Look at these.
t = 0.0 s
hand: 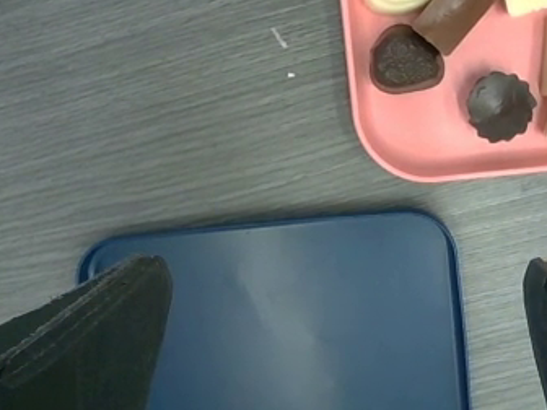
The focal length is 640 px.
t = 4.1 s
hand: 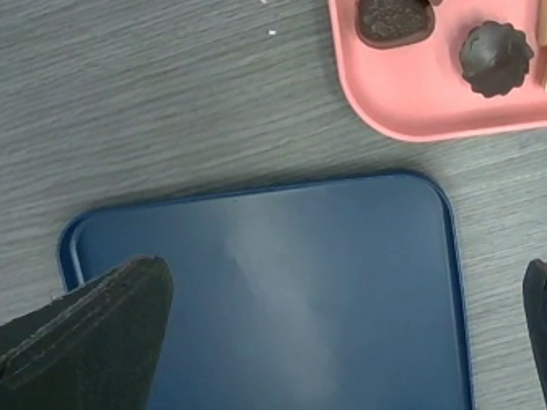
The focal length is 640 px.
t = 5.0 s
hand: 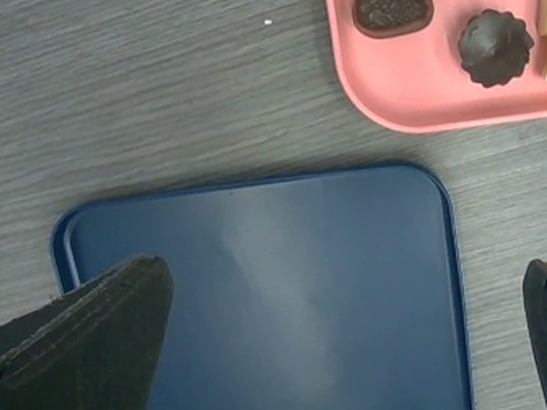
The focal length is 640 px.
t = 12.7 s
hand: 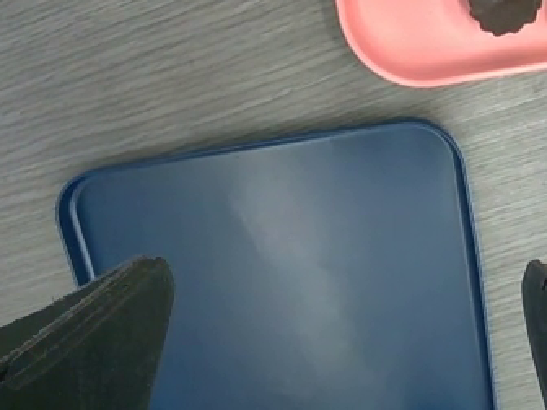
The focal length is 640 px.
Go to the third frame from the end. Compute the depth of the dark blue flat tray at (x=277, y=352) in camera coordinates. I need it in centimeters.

31.6 cm

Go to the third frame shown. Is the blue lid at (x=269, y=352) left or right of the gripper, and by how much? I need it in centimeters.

Left: 4.0 cm

